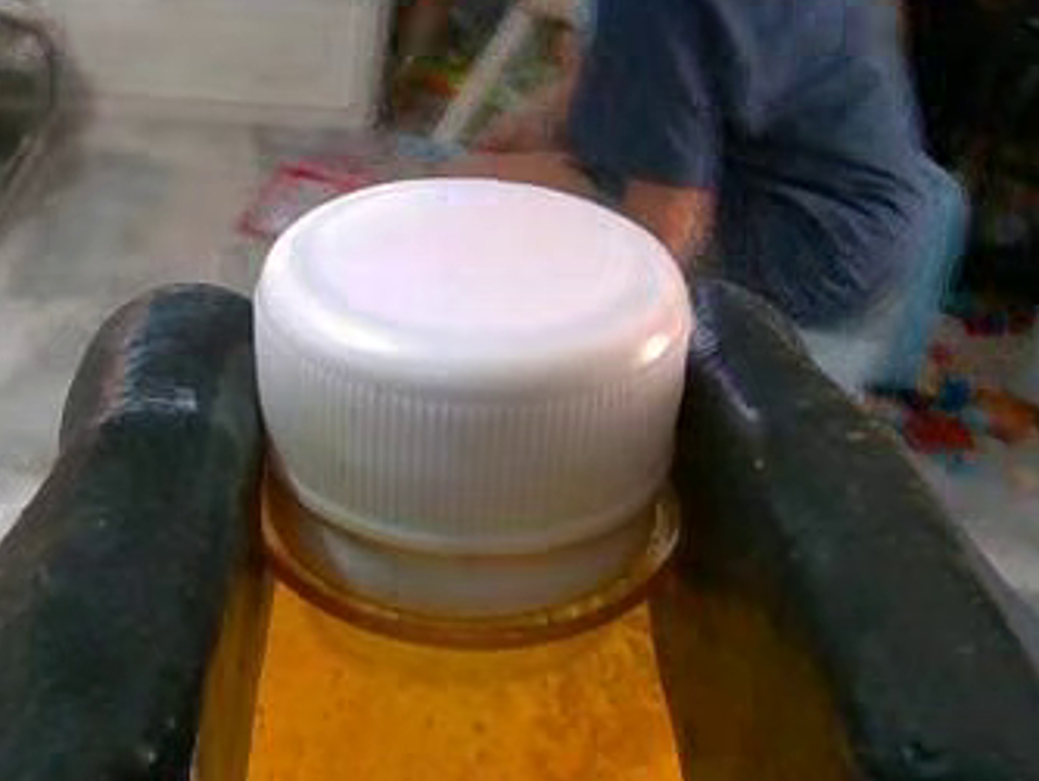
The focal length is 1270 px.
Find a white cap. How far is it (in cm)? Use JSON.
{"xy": [468, 359], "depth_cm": 7.1}
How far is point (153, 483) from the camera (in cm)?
6.7
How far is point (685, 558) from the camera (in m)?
0.08
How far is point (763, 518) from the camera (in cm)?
6.9
